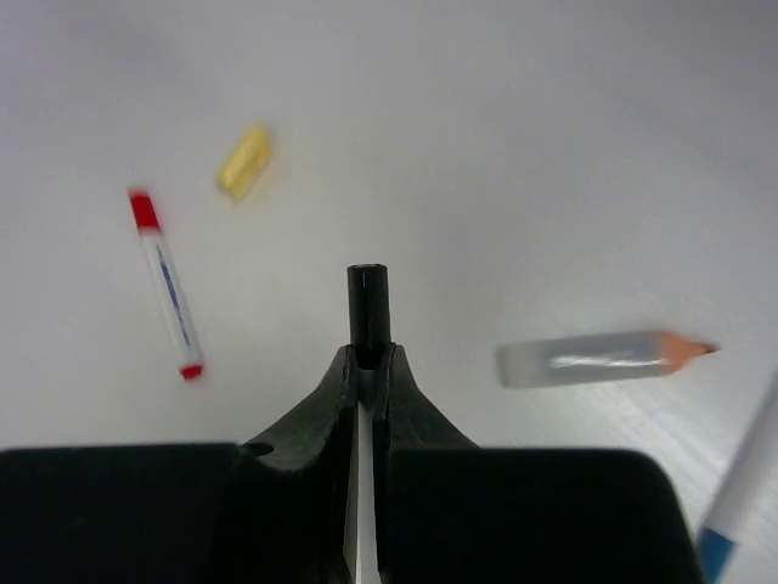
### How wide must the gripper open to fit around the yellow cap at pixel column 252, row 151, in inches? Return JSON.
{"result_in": 0.8}

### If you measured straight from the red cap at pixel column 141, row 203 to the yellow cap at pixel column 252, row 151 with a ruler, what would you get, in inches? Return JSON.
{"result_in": 3.1}

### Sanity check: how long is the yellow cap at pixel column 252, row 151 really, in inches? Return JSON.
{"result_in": 1.6}

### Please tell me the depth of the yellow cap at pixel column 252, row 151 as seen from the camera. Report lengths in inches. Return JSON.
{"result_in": 10.9}

